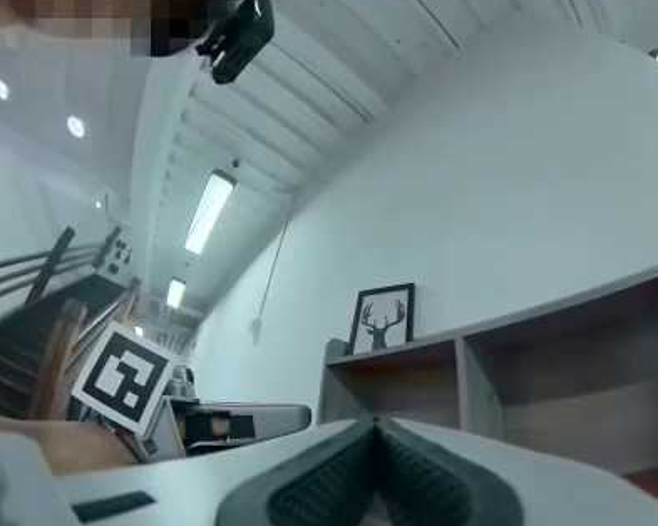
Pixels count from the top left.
Which is further off, the point at (484, 136) or the point at (257, 196)?
=> the point at (257, 196)
At what distance from the camera does the point at (248, 225) appear in meters?
=> 2.79 meters
Next, the distance between the point at (484, 136) and the point at (278, 350). [meters]
=> 1.13 meters
How far is the point at (236, 252) located from the point at (257, 196) in meters?
=> 1.03 meters
Which is nearer to the camera, would you say: the point at (236, 252) or the point at (241, 288)?
=> the point at (241, 288)
